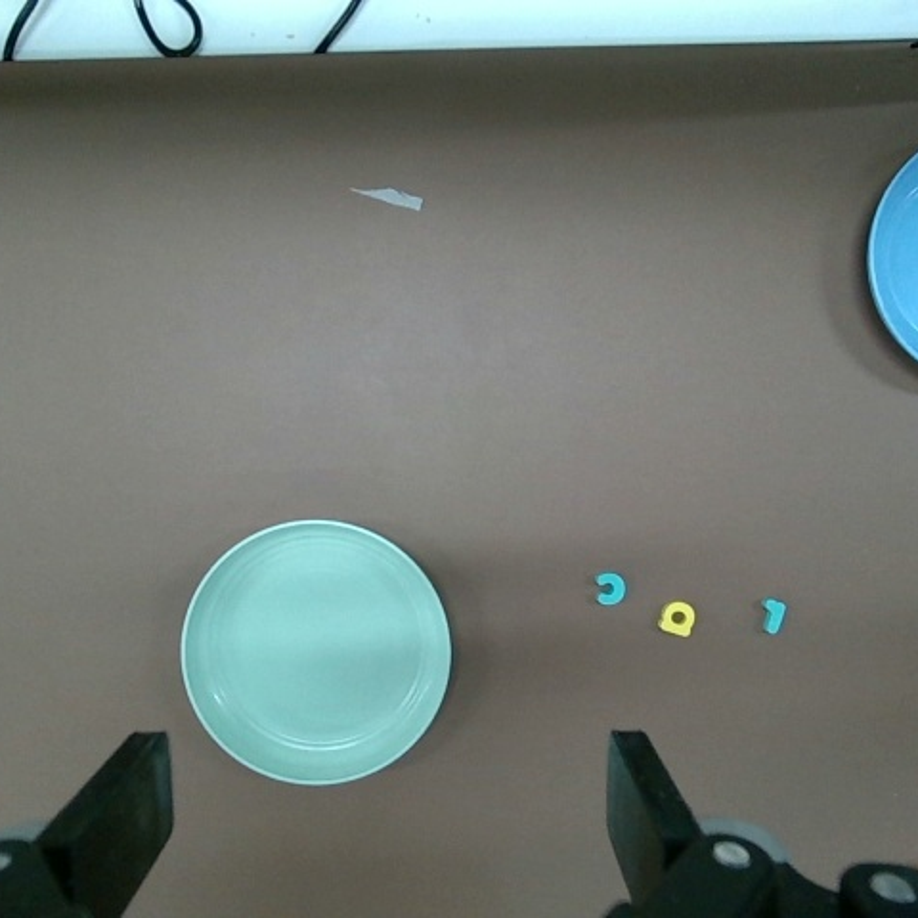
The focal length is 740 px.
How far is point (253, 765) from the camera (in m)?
0.545
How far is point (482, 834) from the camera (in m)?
0.575
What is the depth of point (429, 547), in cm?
56.8
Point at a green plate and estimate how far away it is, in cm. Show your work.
Position in the image: (314, 635)
Edges: (182, 652), (450, 652)
Size in pixels = 450 − 182 = 268 px
Actual size ≈ 19.8 cm
Depth = focal length × actual size / size in pixels = 740 × 19.8 / 268 = 54.7 cm
